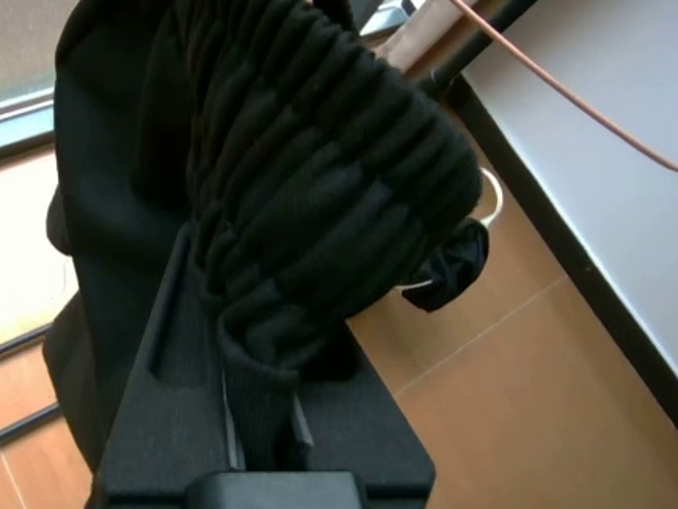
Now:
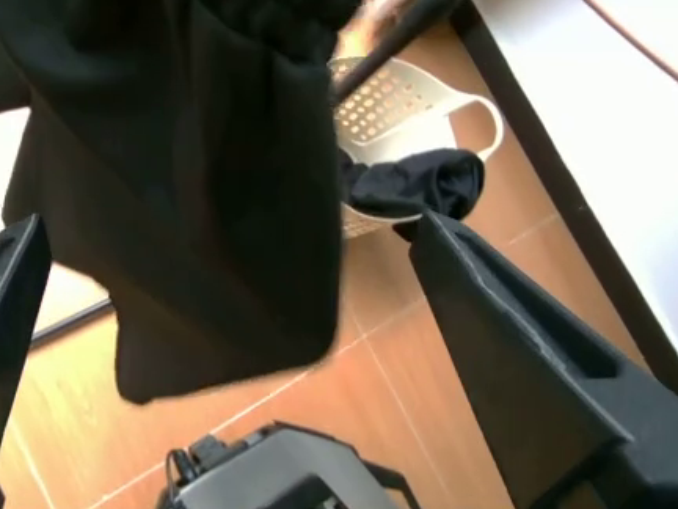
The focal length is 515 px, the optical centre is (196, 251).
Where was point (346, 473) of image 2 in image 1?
out of view
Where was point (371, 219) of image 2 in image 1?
hidden
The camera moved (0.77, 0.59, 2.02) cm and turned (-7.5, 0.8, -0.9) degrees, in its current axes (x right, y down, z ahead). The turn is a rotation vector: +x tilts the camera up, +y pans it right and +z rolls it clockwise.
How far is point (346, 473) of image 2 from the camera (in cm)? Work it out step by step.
Same point in image 1: out of view, so can't triangulate
Depth by eye ≈ 94.5 cm
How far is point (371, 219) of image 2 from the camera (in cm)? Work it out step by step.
Same point in image 1: hidden, so can't triangulate
Depth by eye ≈ 111.0 cm
